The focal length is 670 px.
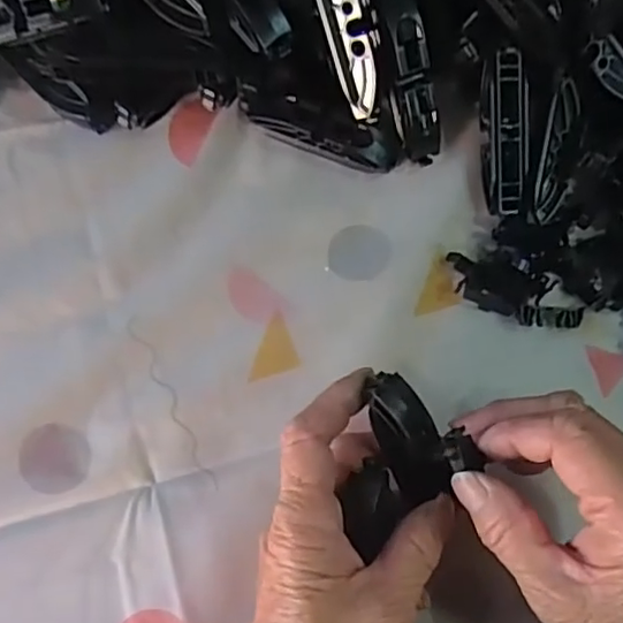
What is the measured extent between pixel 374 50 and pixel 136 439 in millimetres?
210

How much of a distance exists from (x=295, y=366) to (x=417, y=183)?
0.112m

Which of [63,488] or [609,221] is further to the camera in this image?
[609,221]

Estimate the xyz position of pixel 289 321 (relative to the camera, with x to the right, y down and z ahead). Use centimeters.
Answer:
(-1.0, 0.6, 32.9)

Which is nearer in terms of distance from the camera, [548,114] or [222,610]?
[222,610]

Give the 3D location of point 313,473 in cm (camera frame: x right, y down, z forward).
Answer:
(0.1, 6.3, 25.2)

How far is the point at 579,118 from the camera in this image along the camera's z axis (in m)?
0.341

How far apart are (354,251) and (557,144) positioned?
11.4 cm

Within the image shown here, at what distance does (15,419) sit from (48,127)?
0.467 ft

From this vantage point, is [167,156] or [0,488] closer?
[0,488]

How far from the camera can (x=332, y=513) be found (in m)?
0.248

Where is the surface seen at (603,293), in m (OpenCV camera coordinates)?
(0.150, -0.009, 0.338)

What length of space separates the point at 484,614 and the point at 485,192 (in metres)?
0.212

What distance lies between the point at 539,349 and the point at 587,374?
2.8 cm

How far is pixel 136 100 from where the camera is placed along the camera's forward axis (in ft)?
1.105

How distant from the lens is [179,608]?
0.959ft

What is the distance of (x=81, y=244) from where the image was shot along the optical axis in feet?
1.103

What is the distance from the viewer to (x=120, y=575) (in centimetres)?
29.9

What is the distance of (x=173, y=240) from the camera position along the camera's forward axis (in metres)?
0.341

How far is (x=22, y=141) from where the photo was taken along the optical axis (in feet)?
1.145

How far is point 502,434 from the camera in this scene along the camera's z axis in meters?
0.245
